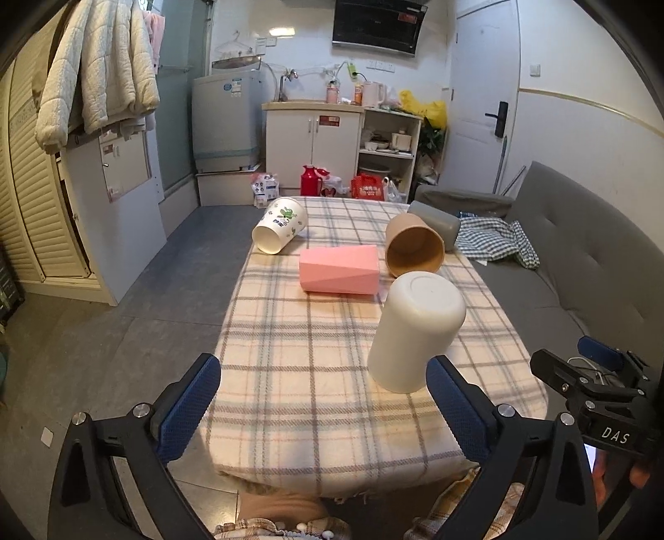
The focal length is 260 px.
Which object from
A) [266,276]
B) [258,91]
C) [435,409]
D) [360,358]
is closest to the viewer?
[435,409]

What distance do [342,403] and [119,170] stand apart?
134.3 cm

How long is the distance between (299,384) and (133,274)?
4.255 ft

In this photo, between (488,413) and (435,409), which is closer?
(488,413)

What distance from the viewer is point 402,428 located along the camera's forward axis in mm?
198

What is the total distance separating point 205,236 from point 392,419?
156.5 cm

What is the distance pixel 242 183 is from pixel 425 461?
78.67 inches

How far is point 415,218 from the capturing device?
364mm

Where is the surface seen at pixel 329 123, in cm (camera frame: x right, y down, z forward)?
(4.7, -118.9, 162.8)

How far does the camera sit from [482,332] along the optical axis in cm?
29.3

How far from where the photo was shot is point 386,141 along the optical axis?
192.5 centimetres

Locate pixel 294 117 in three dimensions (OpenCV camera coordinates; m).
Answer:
(-0.213, -1.231, 1.587)

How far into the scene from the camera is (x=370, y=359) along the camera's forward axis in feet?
0.80

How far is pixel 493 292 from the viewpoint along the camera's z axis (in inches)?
27.31

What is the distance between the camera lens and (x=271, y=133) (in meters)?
1.66

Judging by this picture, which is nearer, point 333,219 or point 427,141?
point 333,219

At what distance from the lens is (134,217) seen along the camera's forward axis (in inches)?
41.02

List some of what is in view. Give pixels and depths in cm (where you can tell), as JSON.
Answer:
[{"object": "jacket", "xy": [96, 71]}, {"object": "grey cup", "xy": [436, 220], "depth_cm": 42.9}, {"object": "white printed paper cup", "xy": [280, 224], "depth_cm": 38.0}, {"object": "brown cup", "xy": [415, 249], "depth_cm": 42.6}, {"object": "washing machine", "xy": [226, 121], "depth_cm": 148.1}, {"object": "plaid tablecloth", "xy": [316, 374], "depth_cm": 24.2}]
